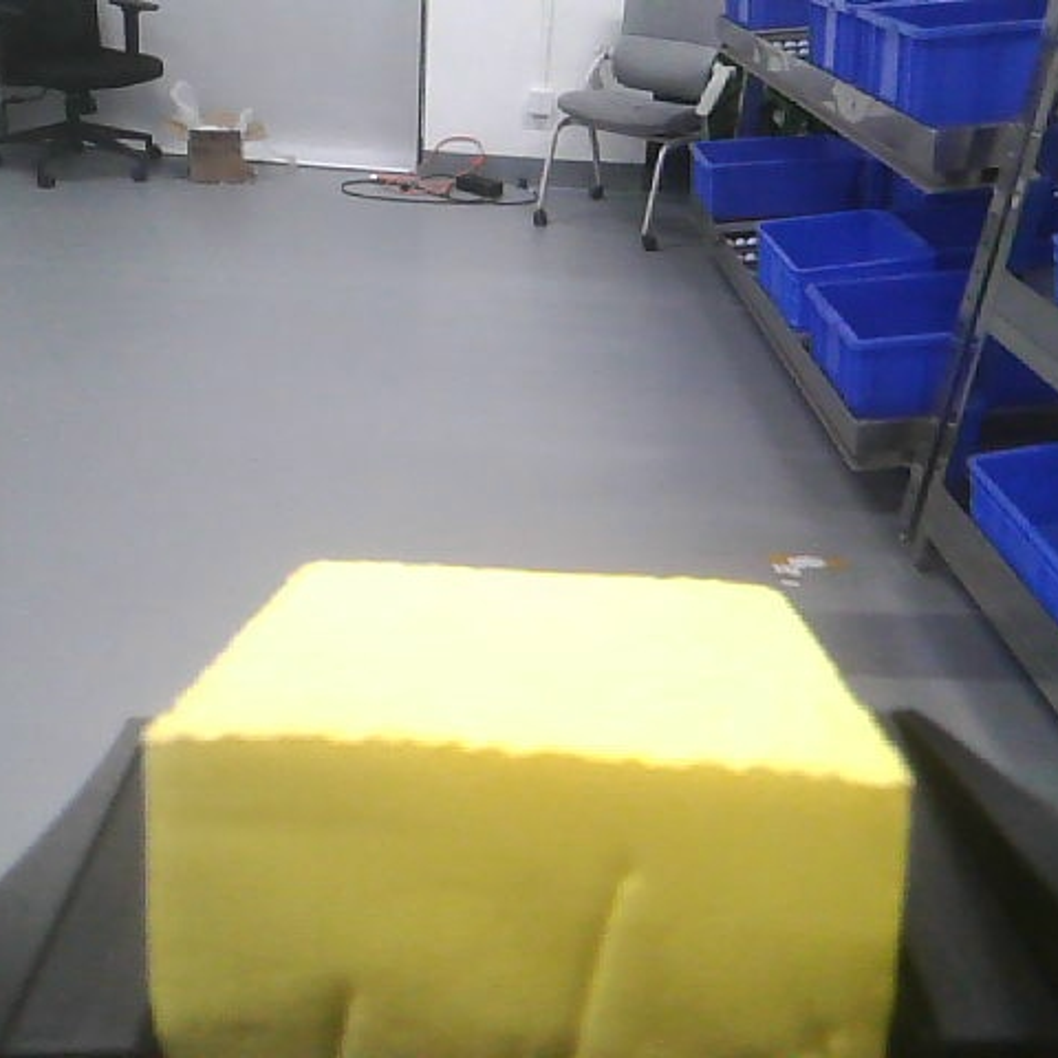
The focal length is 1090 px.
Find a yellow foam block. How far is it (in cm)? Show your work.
Location: (474, 814)
Endpoints: (148, 810), (907, 810)
Size in pixels = 907 − 148 = 759 px
True size ≈ 5.1 cm
Distance = focal length × true size ÷ size in pixels = 1090 × 5.1 ÷ 759 = 7.3 cm
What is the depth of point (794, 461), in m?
2.440
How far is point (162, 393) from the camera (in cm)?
253.3
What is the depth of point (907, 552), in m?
2.116
